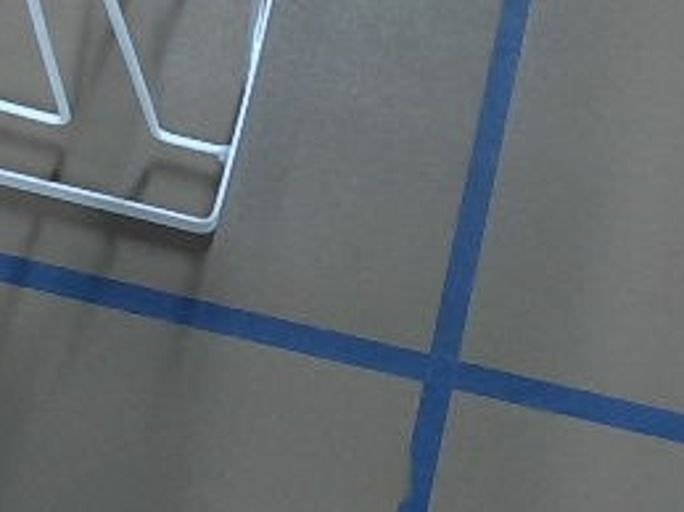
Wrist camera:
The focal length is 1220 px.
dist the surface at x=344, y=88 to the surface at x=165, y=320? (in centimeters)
roughly 10.6 centimeters
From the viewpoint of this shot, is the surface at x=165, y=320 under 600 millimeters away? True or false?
true
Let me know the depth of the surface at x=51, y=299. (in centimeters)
It's roughly 41.1 centimeters from the lens.
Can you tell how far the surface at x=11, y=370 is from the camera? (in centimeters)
Roughly 40.4 centimeters.
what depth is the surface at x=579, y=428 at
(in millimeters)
Maybe 422 millimeters.
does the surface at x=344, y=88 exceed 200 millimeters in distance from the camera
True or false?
true
